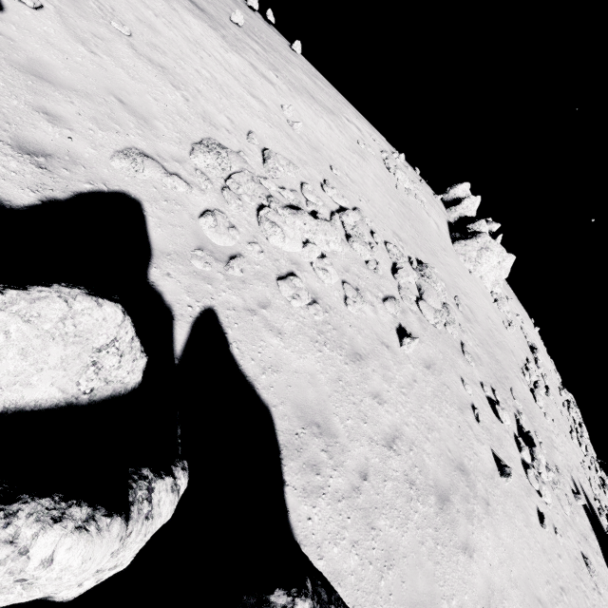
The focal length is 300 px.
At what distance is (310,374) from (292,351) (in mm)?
667

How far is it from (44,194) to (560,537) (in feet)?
63.8

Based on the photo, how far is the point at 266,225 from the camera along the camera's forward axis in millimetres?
8062

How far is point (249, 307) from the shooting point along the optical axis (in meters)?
6.54

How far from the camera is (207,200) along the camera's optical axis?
24.2 feet

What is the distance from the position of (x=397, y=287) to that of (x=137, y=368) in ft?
36.4

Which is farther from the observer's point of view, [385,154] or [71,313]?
[385,154]

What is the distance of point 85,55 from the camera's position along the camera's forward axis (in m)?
7.19

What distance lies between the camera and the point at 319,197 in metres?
11.4

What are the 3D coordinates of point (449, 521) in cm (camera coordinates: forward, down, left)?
(757, 541, -363)

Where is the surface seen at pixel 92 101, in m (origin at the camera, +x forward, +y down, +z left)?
(6.53, -4.36, 4.54)

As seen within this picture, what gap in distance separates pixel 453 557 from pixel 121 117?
41.3ft

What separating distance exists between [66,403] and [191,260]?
13.6ft

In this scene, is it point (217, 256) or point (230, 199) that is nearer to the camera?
point (217, 256)

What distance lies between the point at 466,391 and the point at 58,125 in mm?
14640

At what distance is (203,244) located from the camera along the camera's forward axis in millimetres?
6559

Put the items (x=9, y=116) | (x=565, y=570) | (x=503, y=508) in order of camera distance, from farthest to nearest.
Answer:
(x=565, y=570)
(x=503, y=508)
(x=9, y=116)

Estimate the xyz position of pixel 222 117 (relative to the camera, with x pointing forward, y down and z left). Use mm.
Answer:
(10047, -6169, 2684)

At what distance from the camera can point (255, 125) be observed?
36.9ft

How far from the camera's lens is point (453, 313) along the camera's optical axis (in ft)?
49.2

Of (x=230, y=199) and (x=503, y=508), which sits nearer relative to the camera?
(x=230, y=199)

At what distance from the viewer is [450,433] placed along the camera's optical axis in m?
9.77

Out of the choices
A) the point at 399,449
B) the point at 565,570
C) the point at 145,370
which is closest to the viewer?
the point at 145,370
